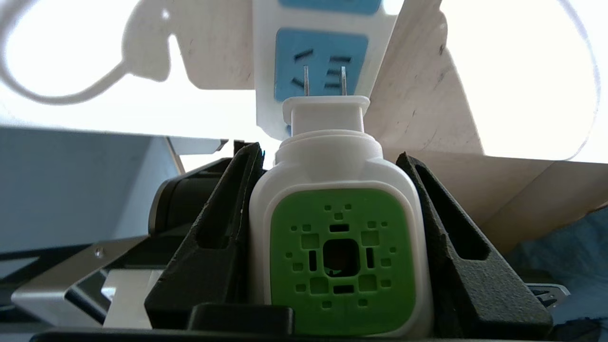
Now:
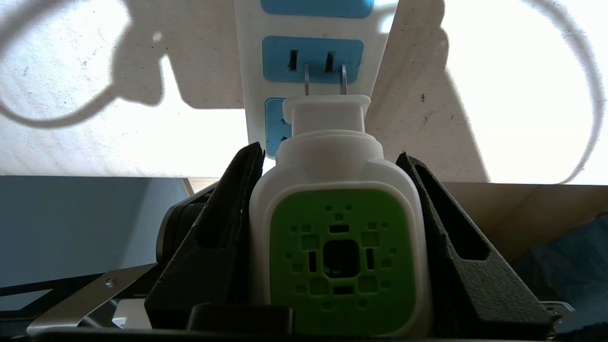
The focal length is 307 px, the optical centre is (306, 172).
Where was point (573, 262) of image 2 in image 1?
[561, 258]
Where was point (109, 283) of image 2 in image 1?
[99, 253]
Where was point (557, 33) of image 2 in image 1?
out of view
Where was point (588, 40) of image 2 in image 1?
out of view
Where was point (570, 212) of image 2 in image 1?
[561, 209]
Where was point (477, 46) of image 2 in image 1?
out of view
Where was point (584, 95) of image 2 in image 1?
out of view
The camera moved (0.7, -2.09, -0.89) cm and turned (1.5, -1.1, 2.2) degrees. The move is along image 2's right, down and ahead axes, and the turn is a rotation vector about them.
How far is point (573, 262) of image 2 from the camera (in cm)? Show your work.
In image 1: (561, 258)
Lens distortion: small
With the camera's turn undone = (561, 258) rotated by (-1.5, 1.1, -2.2) degrees = (576, 258)
Shift in y = 258 − 262 = -4 px, too small to triangulate
Depth ≈ 112.9 cm
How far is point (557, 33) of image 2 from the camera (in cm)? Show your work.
In image 1: out of view, so can't triangulate
Depth ≈ 13.0 cm
